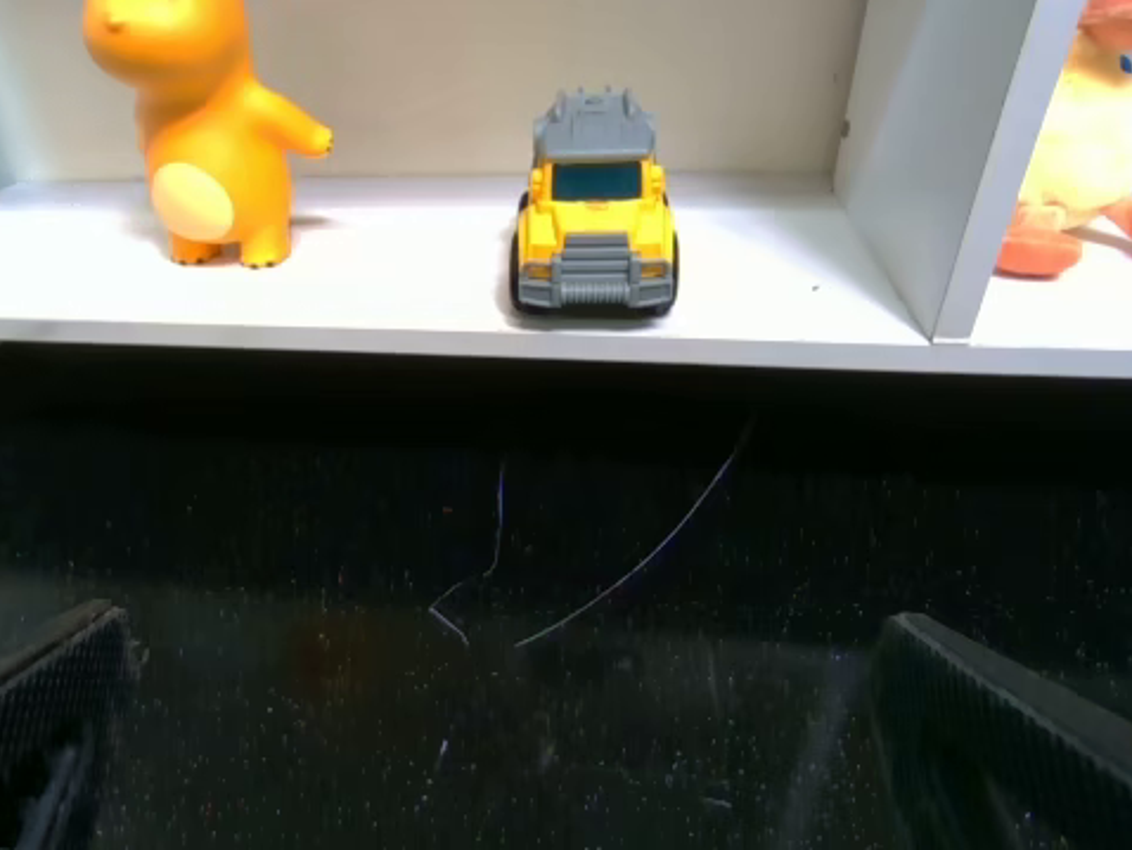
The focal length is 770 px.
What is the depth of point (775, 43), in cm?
39.2
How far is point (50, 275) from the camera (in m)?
0.378
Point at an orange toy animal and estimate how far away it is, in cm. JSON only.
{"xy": [221, 129], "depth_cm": 32.7}
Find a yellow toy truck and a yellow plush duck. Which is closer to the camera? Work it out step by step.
Yellow toy truck: pixel (595, 261), depth ≈ 26.9 cm
Yellow plush duck: pixel (1095, 138), depth ≈ 29.6 cm
Depths: 26.9 < 29.6
Closer to the camera: yellow toy truck
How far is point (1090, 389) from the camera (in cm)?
38.8
